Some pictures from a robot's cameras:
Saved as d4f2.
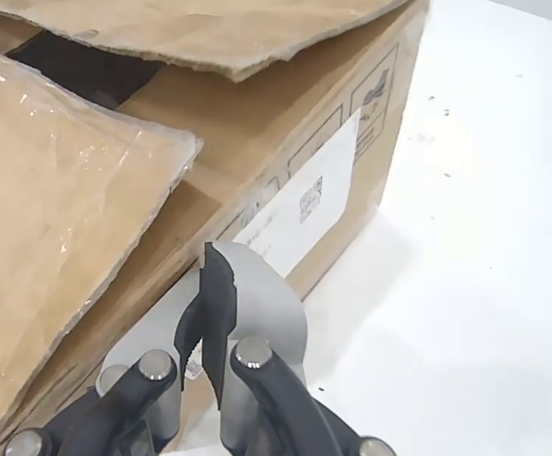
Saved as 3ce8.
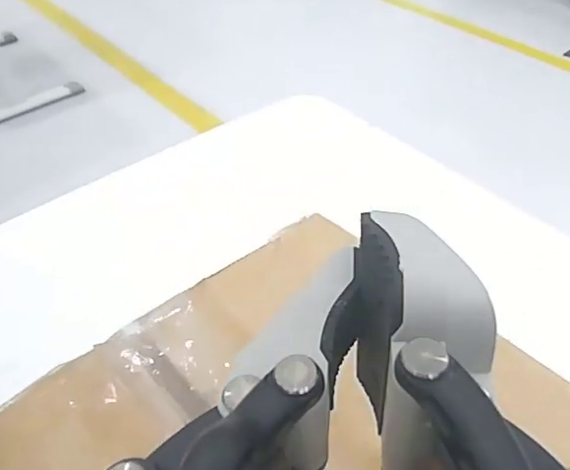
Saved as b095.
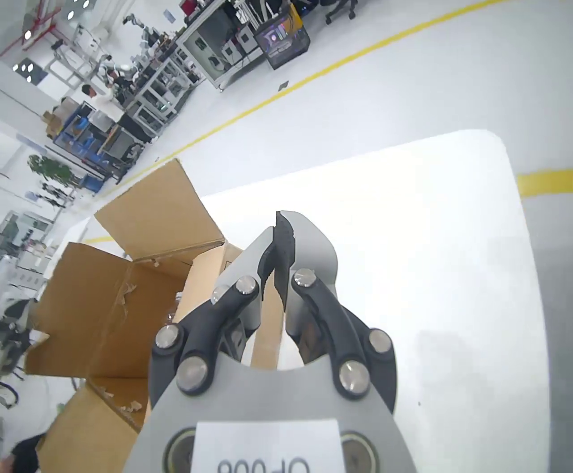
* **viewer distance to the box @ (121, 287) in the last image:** 0.439 m.
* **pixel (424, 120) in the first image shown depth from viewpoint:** 0.334 m.
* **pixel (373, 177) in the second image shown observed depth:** 0.551 m.
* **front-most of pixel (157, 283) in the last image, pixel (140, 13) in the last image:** Pixel (157, 283) in the last image.
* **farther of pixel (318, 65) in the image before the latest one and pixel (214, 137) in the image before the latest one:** Pixel (318, 65) in the image before the latest one.
